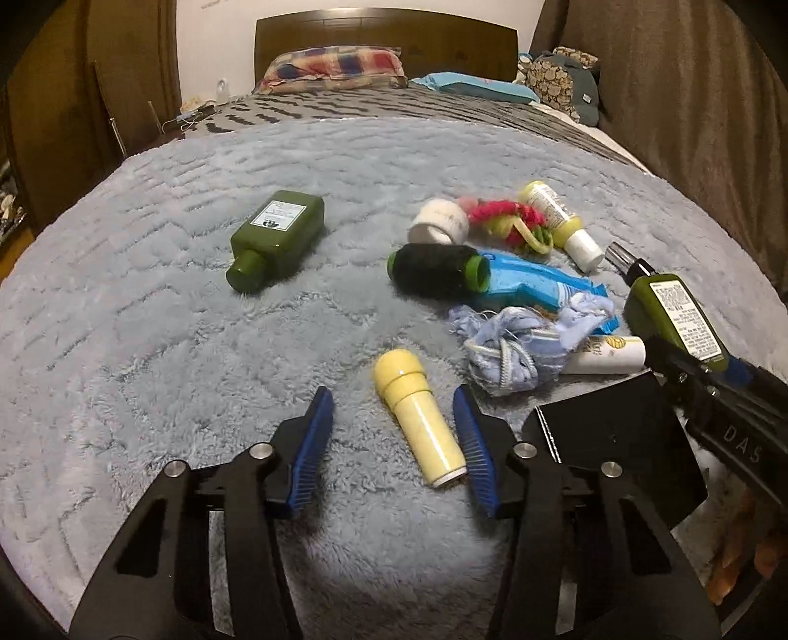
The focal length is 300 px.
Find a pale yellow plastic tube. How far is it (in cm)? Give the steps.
Location: (400, 381)
Edge pixels: (400, 425), (437, 407)
Span in pixels = sqrt((437 - 400)^2 + (425 - 407)^2) = 41 px
True span: about 1.5 cm
Depth = focal length * true span / span in pixels = 300 * 1.5 / 41 = 11.0 cm
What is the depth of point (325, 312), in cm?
14.8
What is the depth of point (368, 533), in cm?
8.2
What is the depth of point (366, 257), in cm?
18.1
